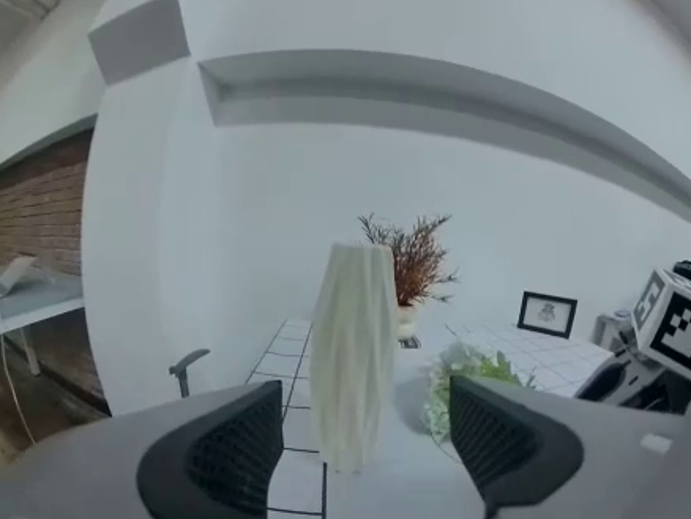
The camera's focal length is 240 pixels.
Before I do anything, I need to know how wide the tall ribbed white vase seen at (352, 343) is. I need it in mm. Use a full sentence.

The width across the tall ribbed white vase seen at (352, 343) works out to 63 millimeters.

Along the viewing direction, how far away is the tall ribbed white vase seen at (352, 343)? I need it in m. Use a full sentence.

Relative to the camera, the tall ribbed white vase seen at (352, 343) sits at a depth of 0.159 meters.

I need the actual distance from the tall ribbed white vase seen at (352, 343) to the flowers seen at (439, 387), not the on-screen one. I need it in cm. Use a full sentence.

From the tall ribbed white vase seen at (352, 343) to the flowers seen at (439, 387) it is 16.3 centimeters.

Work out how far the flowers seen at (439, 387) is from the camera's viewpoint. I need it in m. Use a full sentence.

In camera coordinates, the flowers seen at (439, 387) has a depth of 0.260 meters.

